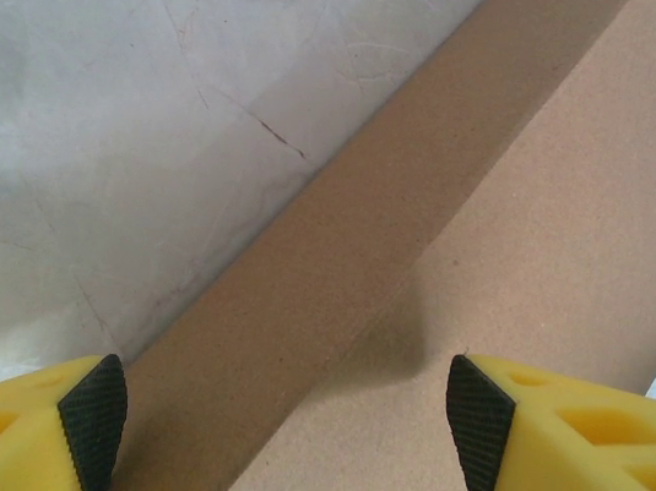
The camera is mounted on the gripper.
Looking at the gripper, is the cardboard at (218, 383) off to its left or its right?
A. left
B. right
A
